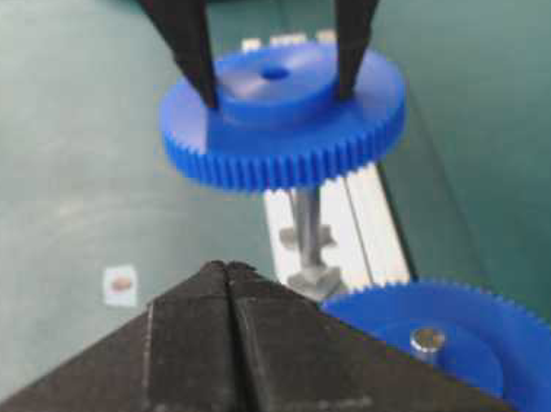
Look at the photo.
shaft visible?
Yes
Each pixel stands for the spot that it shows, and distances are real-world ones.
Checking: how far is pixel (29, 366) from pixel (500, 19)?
46.5cm
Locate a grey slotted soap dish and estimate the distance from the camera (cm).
There isn't a grey slotted soap dish in this view.
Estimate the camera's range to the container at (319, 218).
I can't see the container here.
